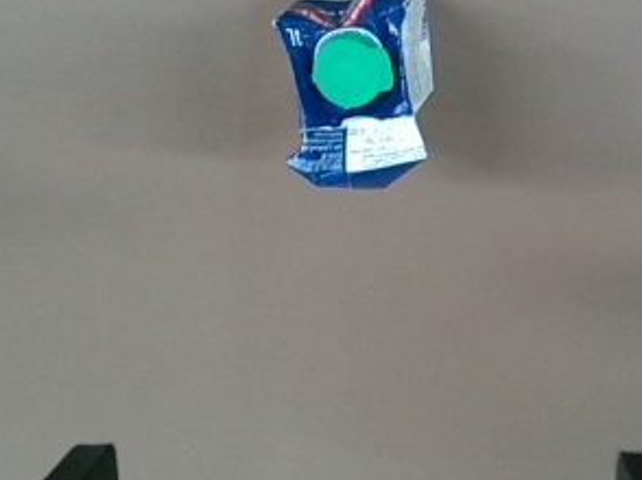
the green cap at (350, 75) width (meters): 0.03
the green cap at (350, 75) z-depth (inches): 14
